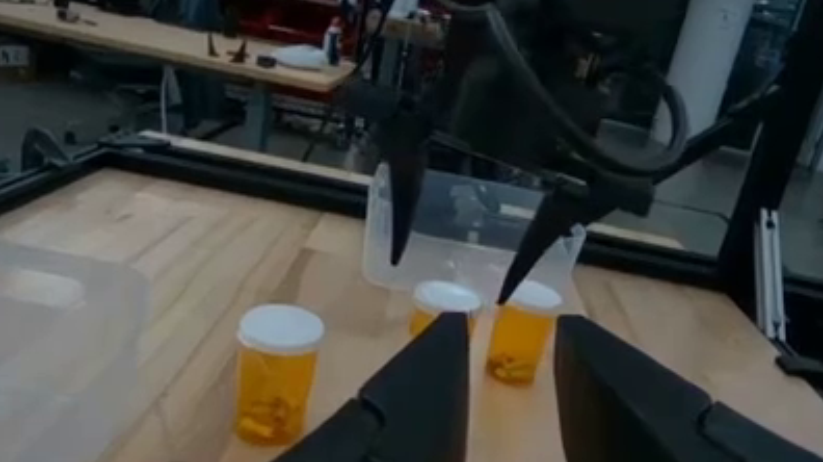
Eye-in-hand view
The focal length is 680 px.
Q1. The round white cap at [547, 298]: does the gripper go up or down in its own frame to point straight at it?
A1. Shift down.

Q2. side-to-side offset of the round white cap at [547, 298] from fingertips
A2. That's 0.053 m to the right.

